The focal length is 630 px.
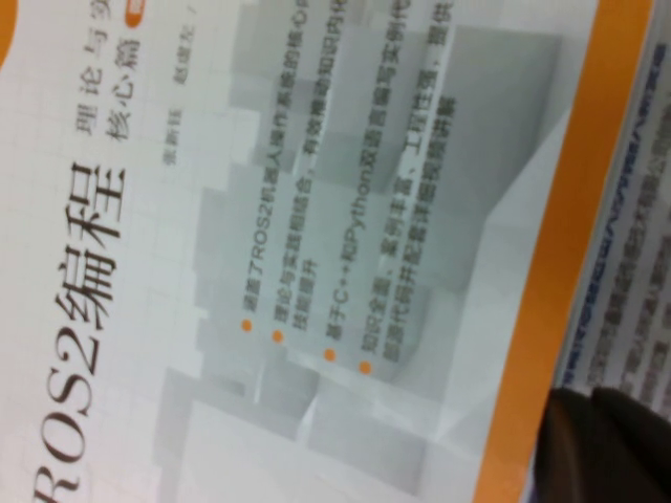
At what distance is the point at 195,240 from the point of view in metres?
0.14

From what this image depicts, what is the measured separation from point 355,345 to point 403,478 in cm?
2.8

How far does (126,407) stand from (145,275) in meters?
0.03

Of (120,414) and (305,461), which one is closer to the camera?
(305,461)

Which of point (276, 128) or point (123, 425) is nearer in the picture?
point (276, 128)

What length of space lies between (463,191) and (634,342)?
0.05m

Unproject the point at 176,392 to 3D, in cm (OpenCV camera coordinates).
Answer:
(-3.7, 3.0, 14.9)

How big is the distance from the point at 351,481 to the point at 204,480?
0.123ft

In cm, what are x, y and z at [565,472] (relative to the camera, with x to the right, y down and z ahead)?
(3.6, 3.2, 10.0)

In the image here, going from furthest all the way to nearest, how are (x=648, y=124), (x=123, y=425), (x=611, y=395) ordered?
(x=123, y=425) → (x=648, y=124) → (x=611, y=395)

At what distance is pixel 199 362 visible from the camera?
0.15 meters

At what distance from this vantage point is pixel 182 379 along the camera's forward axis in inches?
5.84

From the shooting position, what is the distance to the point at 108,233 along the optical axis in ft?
0.51

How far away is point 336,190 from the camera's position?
0.426 feet

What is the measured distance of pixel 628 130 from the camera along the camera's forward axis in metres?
0.13

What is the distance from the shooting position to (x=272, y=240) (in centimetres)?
13.7

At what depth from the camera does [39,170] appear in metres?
0.16

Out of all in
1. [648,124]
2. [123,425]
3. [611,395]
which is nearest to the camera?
[611,395]

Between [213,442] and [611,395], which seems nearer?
[611,395]

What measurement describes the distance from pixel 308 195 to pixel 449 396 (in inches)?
1.95

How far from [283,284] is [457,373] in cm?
4.1

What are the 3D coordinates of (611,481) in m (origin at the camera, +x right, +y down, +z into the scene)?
(0.036, 0.028, 0.084)

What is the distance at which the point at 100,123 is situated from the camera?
0.501ft
